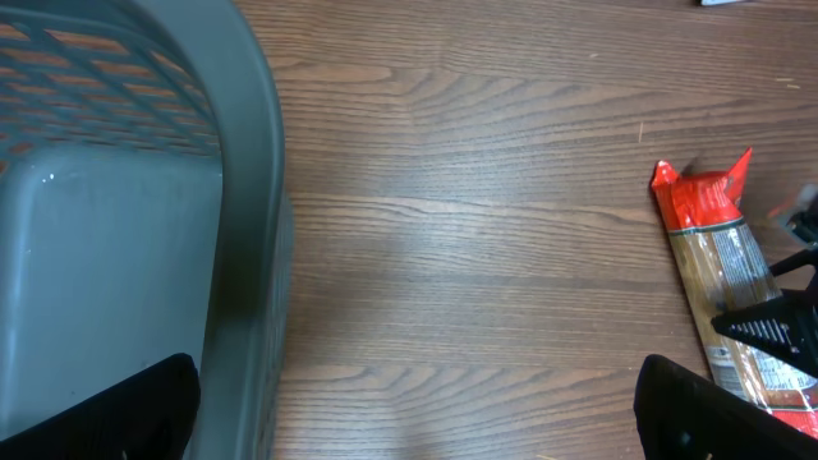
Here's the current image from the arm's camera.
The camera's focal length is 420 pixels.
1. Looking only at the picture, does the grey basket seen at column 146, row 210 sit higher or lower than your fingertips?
Higher
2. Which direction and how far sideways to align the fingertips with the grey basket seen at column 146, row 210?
Left 23.0cm
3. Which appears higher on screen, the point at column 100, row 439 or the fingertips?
The fingertips
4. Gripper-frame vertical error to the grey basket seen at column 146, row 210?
Down 7.0cm
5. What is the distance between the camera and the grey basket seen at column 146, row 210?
Around 36.0cm
